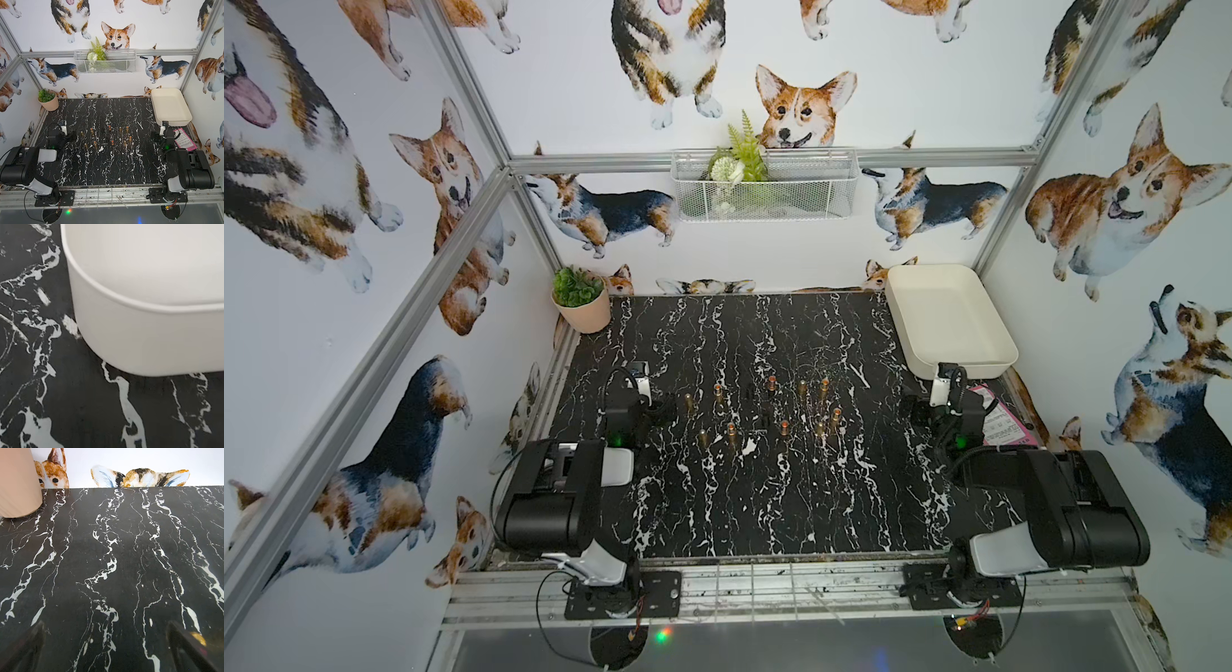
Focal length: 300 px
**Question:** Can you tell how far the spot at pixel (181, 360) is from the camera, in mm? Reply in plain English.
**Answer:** About 170mm from the camera.

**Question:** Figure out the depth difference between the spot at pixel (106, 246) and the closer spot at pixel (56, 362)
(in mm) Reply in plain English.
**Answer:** 60mm behind.

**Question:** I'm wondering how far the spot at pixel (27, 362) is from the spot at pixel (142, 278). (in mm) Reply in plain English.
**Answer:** Somewhere around 110mm.

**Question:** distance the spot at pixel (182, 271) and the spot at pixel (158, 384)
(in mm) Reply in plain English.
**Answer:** 98mm

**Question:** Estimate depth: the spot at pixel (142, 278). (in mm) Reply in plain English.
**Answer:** The camera is 240mm from the spot at pixel (142, 278).

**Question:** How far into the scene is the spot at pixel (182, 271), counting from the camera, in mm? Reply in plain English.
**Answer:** Roughly 247mm.

